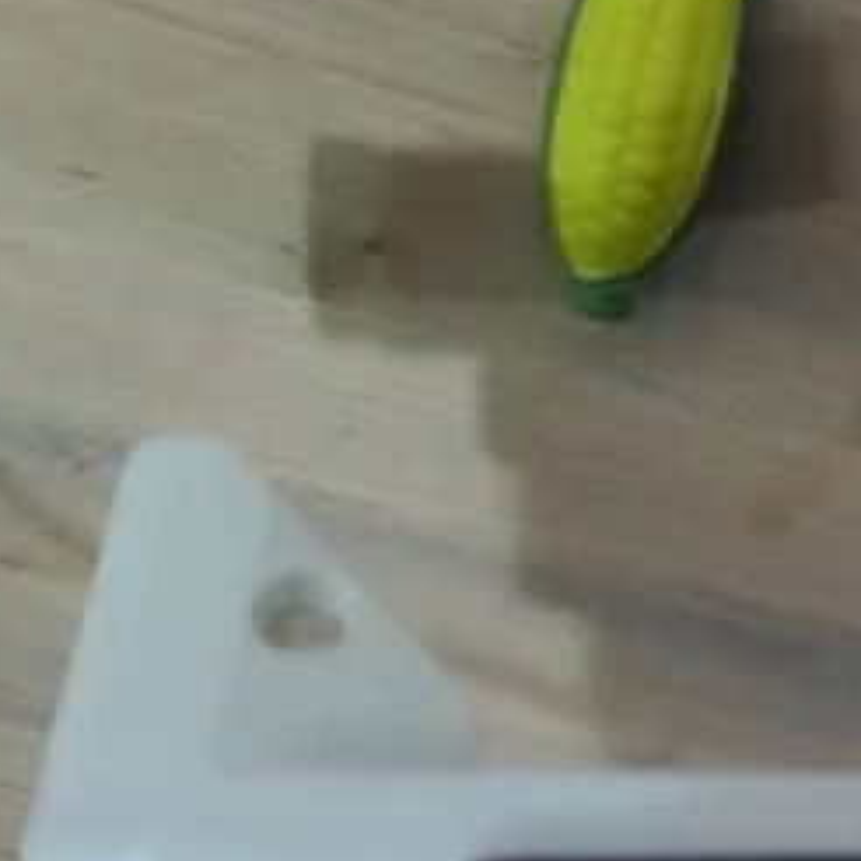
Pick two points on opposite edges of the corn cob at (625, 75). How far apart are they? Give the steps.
Physical size ≈ 3.4 cm
Edge pixels: (558, 59), (731, 100)
Apparent size = √((731 - 558)² + (100 - 59)²) = 178 px
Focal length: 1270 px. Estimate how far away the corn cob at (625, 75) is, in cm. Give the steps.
Distance = focal length × physical size / apparent size = 1270 × 3.4 / 178 = 24.3 cm
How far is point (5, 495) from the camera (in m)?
0.304
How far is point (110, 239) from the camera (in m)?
0.288
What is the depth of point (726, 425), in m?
0.292
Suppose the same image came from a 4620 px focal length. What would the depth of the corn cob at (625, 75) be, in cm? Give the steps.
Distance = focal length × physical size / apparent size = 4620 × 3.4 / 178 = 88.2 cm
